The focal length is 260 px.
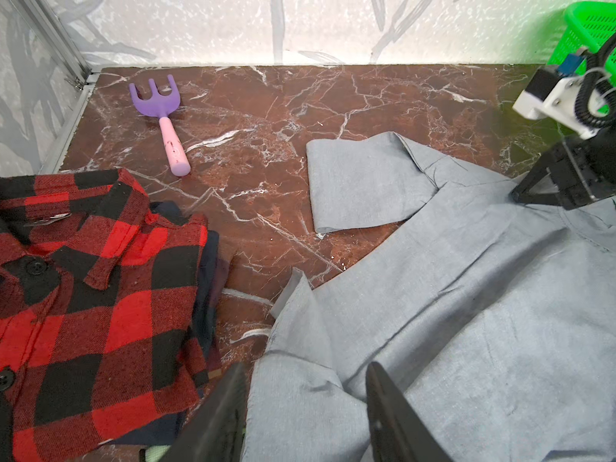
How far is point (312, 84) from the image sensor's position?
19.36 inches

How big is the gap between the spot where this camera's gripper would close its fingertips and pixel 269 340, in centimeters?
18.6

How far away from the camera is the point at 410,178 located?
39.6 cm

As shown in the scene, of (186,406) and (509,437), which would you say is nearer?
(186,406)

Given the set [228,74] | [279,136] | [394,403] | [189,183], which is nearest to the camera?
[394,403]

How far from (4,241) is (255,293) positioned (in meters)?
0.23

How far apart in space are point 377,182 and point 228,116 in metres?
0.27

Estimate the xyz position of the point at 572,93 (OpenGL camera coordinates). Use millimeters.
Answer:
(296, 144, -291)

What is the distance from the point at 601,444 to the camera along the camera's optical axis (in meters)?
0.25

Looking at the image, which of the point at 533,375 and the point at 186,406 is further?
the point at 533,375

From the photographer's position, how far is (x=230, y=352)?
280 mm

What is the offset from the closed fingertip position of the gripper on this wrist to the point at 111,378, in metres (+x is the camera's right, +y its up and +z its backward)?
(-0.142, -0.049, -0.093)

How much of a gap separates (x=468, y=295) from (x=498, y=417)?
0.12 metres

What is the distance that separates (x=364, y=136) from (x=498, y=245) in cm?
24.8

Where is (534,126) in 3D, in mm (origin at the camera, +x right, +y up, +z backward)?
(411, 177, -471)

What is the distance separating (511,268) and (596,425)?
0.515ft

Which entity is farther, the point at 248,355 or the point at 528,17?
the point at 528,17

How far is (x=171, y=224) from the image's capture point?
0.902 ft

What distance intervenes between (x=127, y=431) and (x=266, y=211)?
0.816 feet

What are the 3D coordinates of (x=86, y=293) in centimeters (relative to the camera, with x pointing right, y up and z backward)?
(-19.5, -5.1, -22.6)

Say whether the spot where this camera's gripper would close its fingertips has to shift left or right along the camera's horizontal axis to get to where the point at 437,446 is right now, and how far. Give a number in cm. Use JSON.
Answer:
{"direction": "right", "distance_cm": 3.1}

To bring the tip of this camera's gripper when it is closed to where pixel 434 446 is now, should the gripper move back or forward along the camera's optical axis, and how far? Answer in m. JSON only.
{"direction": "back", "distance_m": 0.035}

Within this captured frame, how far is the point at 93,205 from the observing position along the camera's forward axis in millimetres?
272

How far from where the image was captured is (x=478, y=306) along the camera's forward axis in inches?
12.19

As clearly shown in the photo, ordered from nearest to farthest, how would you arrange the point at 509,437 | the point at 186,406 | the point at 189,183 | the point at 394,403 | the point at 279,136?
the point at 394,403, the point at 186,406, the point at 509,437, the point at 189,183, the point at 279,136

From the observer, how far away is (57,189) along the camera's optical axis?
268 millimetres

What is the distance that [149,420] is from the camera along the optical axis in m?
0.19
